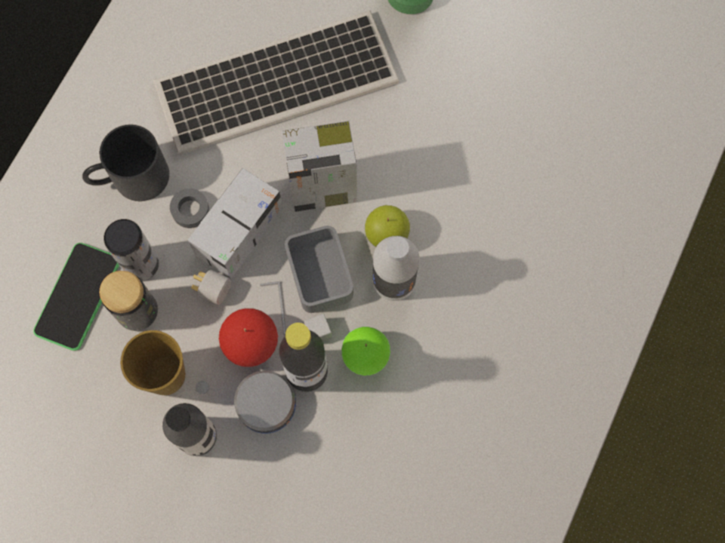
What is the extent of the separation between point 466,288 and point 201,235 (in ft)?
1.29

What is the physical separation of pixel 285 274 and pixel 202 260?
0.13 meters

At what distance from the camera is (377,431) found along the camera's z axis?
59.08 inches

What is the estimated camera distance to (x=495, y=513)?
146.9 centimetres

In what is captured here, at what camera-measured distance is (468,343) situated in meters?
1.54

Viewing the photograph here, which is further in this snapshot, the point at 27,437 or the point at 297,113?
the point at 297,113

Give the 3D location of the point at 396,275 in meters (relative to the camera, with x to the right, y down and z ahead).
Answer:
(0.046, 0.006, 1.443)

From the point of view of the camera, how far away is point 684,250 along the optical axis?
2376 millimetres

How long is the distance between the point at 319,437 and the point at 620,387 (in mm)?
435

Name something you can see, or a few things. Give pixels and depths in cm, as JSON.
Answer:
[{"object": "bottle", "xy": [303, 357], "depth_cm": 135.4}, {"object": "can", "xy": [131, 248], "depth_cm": 143.6}]

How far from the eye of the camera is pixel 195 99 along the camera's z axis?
5.339 feet

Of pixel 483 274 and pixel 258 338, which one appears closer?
pixel 258 338

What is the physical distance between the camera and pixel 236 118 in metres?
1.62

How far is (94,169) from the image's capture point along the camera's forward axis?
5.008 feet

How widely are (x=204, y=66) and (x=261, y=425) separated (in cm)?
57.1

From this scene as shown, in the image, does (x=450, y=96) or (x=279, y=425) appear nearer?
(x=279, y=425)

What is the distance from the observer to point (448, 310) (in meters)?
1.55

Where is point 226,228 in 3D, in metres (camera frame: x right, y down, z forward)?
(-0.194, -0.062, 1.508)
